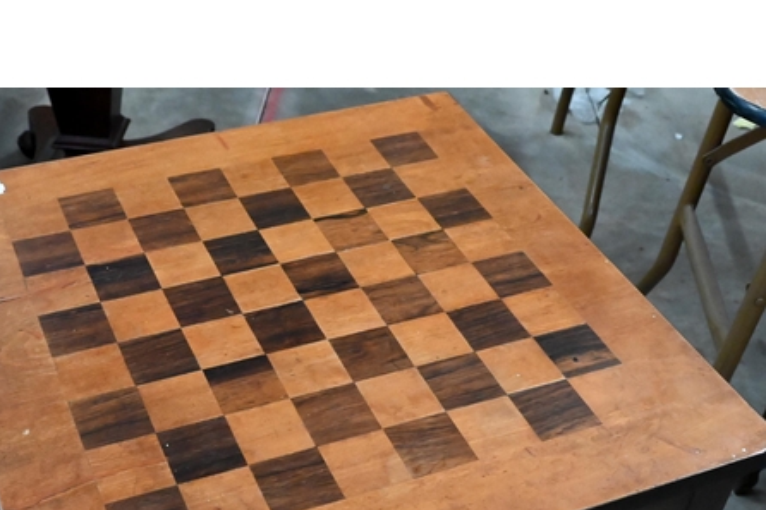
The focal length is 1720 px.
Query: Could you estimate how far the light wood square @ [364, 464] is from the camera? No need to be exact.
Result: 112 cm or so.
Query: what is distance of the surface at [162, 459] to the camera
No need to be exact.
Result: Roughly 112 cm from the viewpoint.
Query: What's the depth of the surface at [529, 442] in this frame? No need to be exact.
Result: Approximately 114 cm.
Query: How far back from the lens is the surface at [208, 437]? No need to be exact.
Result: The camera is 114 cm from the surface at [208, 437].
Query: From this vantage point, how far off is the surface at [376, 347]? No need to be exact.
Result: Its depth is about 121 cm.
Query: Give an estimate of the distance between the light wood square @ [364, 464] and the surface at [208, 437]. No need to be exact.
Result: It comes to 11 cm.
